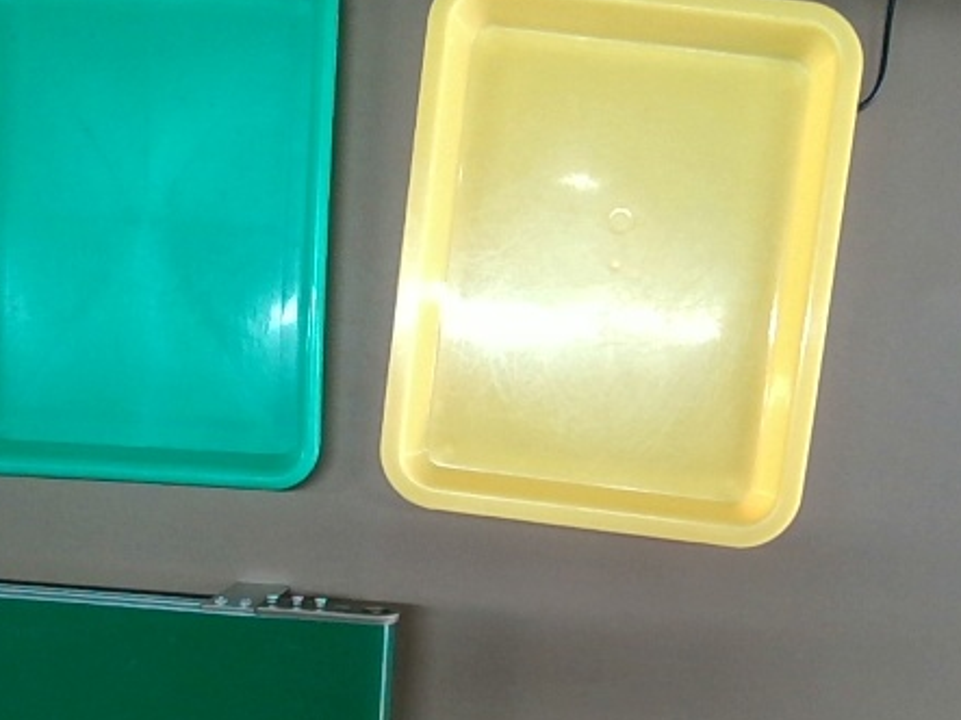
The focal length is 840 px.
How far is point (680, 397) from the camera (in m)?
0.546
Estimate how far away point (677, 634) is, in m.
0.558
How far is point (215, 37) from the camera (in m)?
0.537
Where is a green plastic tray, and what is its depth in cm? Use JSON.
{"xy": [133, 87], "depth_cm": 53.9}
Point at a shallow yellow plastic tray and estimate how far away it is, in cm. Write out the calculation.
Position in the image: (630, 174)
Opposite edges: (407, 229), (829, 282)
Size in the image = √((829 - 407)² + (282 - 229)²) = 425 px
Physical size ≈ 26.1 cm
Distance from the camera = focal length × physical size / size in the image = 840 × 26.1 / 425 = 51.6 cm
